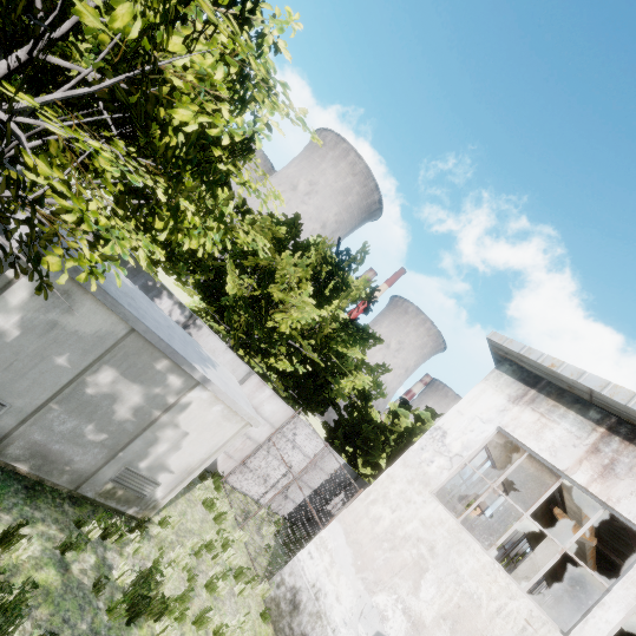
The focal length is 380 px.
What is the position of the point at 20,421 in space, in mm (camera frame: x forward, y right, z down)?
(6258, -5048, 1779)

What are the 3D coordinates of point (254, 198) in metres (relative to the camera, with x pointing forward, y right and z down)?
(80.48, -13.47, -24.71)

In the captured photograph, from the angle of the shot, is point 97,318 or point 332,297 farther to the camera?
point 332,297

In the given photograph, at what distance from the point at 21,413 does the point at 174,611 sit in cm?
461

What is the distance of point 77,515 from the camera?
6.95 metres

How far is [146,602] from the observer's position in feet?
21.7

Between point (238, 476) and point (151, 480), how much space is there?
6.88 meters

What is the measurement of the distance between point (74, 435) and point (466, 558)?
8.80 meters

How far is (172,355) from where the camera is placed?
702cm

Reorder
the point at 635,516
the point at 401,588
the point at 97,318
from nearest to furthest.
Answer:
the point at 97,318, the point at 635,516, the point at 401,588

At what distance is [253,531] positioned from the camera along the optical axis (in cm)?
1286

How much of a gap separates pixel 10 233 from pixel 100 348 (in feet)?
9.54

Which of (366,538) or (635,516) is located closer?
(635,516)

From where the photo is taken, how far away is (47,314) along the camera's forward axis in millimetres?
5869

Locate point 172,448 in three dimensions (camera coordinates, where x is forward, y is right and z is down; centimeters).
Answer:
(791, -311, 283)

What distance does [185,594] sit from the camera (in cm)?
774

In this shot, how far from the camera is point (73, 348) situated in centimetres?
623

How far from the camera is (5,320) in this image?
5.63 m

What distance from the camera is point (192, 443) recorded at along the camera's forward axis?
8.09 metres

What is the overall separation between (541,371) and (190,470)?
950cm

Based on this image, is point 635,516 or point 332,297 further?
point 332,297

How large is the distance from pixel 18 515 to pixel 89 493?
150 centimetres

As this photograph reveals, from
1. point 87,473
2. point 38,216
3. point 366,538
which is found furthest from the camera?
point 366,538
